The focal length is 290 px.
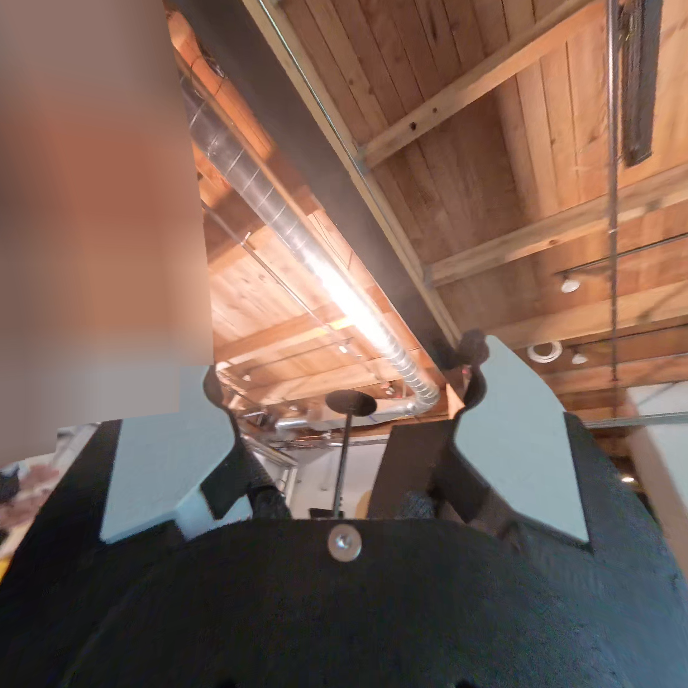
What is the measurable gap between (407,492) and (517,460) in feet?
2.485

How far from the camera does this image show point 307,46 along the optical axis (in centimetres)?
182.1

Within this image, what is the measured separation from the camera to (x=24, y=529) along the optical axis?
12.30 inches

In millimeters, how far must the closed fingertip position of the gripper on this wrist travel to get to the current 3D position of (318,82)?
2424

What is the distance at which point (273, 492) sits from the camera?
0.219 ft

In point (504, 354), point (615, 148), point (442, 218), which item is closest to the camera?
point (504, 354)

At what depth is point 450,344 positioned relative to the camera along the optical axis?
3.075 metres

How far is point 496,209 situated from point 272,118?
196.6 centimetres

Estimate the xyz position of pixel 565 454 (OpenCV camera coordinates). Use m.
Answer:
(0.054, 0.027, 0.070)

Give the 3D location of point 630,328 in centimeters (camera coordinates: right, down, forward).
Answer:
(314.7, -17.5, 316.7)

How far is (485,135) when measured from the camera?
203.7cm

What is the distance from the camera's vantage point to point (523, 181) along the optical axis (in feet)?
7.284

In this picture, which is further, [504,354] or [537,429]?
[504,354]

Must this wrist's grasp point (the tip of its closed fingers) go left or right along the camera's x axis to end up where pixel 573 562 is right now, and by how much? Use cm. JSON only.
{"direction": "right", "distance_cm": 4.1}

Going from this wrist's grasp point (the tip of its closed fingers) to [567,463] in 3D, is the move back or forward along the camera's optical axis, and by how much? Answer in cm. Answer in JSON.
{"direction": "back", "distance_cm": 7.7}

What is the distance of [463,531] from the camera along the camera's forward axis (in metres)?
0.052

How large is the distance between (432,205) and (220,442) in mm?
2807

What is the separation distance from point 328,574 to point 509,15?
2581 mm

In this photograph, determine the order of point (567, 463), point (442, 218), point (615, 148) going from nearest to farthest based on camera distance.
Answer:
point (567, 463) → point (615, 148) → point (442, 218)

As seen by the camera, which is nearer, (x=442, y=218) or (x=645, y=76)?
(x=645, y=76)

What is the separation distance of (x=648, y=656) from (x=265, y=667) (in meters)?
0.055

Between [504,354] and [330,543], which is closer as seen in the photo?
[330,543]

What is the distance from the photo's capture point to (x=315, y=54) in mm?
1841

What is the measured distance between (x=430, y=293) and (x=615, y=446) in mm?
4584

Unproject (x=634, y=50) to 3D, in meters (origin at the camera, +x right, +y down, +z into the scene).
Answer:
(1.352, -1.369, 1.346)

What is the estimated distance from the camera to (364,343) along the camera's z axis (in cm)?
413.6

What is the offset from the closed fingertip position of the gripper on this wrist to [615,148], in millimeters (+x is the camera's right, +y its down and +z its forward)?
(1519, -1087, 1472)
